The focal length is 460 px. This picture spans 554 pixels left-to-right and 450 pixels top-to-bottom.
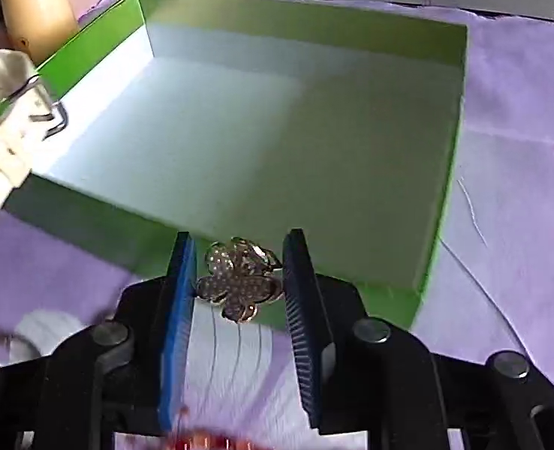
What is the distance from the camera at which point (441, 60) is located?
0.295 m

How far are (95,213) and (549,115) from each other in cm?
33.2

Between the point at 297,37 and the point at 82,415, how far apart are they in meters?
0.319

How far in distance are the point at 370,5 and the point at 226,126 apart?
8.78 inches

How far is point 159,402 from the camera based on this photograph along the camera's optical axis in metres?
0.072

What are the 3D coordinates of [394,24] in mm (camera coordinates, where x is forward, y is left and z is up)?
(288, -83, 134)

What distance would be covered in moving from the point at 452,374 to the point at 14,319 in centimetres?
25.5

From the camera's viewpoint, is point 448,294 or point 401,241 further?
point 401,241

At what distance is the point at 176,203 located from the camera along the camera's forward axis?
0.957ft

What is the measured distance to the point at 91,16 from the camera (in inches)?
18.59

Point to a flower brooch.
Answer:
(239, 280)

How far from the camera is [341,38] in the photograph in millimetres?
314

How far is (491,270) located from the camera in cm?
24.6

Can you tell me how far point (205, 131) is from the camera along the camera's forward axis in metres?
0.334

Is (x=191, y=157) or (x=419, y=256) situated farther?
(x=191, y=157)

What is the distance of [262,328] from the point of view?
241mm

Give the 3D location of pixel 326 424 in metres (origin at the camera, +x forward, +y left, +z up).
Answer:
(0.077, -0.009, -0.036)

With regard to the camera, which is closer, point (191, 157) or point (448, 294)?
point (448, 294)
